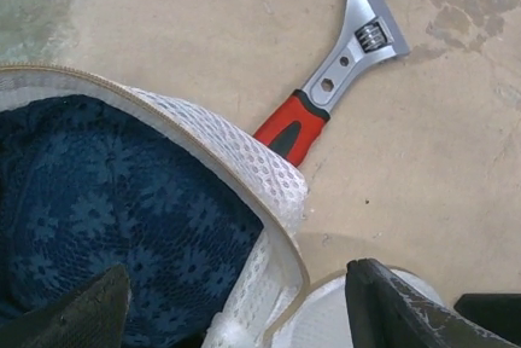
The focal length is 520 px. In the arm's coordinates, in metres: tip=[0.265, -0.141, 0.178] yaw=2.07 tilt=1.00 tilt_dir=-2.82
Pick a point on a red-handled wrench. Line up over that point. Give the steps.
Red-handled wrench: pixel (334, 69)
Where the gripper would land: (208, 267)
Error right in the picture: about 0.094 m
Error up in the picture: about 0.126 m
Picture right, in the arm's axes = (cos(yaw), sin(yaw)) = (cos(2.07), sin(2.07)) = (-0.479, 0.878)
Picture up, in the arm's axes = (-sin(yaw), cos(yaw)) = (-0.878, -0.479)
Move = error right * picture right + error up * picture up = 0.094 * (-0.479, 0.878) + 0.126 * (-0.878, -0.479) = (-0.156, 0.022) m
Goal = tip + move = (0.265, -0.141) + (-0.156, 0.022) = (0.109, -0.119) m
Length of the move = sqrt((-0.156)^2 + 0.022^2) = 0.158 m
Already lined up (within 0.02 m)? 0.158 >= 0.02, so no
